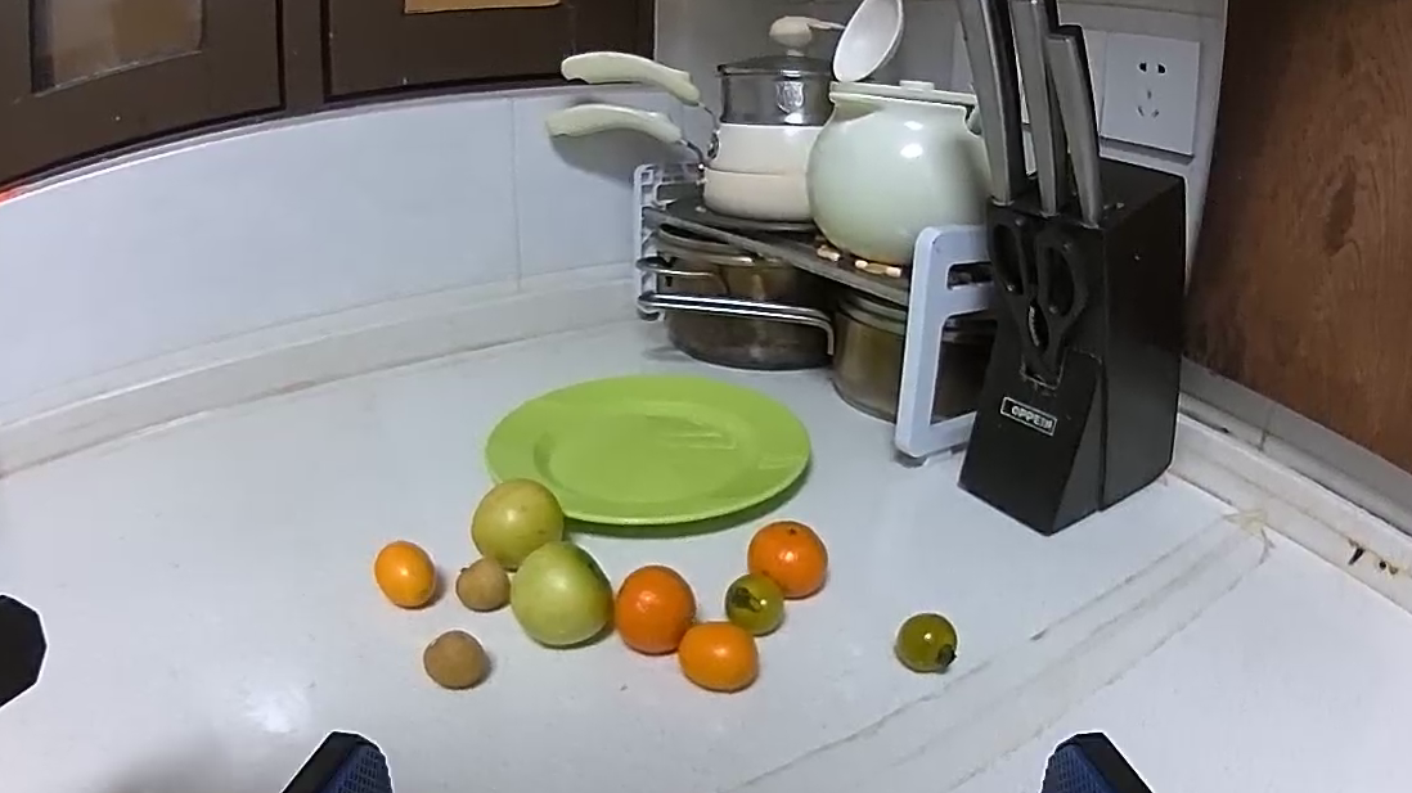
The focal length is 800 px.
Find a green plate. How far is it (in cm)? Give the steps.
Position in the image: (630, 449)
Edge pixels: (486, 451), (809, 451)
Span in pixels = 809 - 486 = 323 px
Real span: about 22.2 cm
Distance = focal length * real span / span in pixels = 800 * 22.2 / 323 = 55.0 cm
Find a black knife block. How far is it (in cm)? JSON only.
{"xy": [1060, 449], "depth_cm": 46.1}
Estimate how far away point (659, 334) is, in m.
0.804
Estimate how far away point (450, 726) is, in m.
0.334
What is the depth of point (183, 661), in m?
0.353
